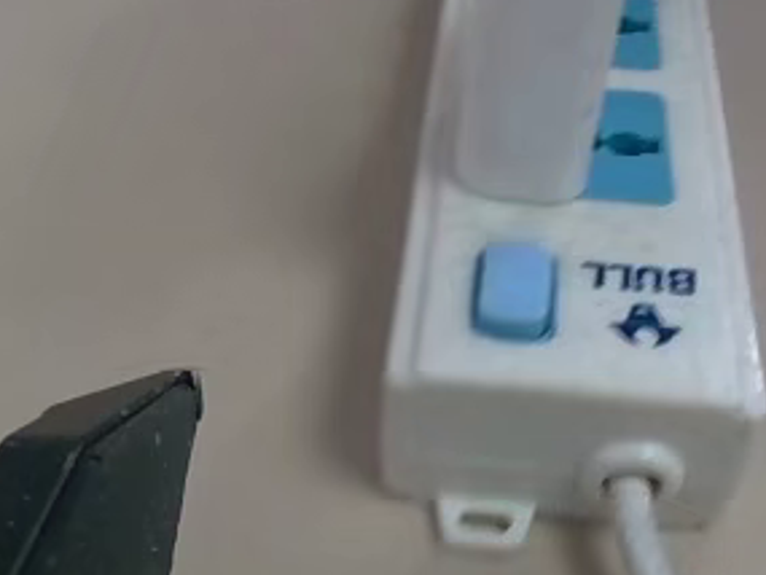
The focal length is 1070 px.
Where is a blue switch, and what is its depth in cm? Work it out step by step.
Position in the image: (517, 272)
Edge pixels: (474, 292), (555, 292)
Size in the image = 555 - 474 = 81 px
True size: about 1.1 cm
Depth = focal length * true size / size in the image = 1070 * 1.1 / 81 = 14.5 cm
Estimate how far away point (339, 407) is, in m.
0.173
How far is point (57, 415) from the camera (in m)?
0.086
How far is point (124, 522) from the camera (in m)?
0.082
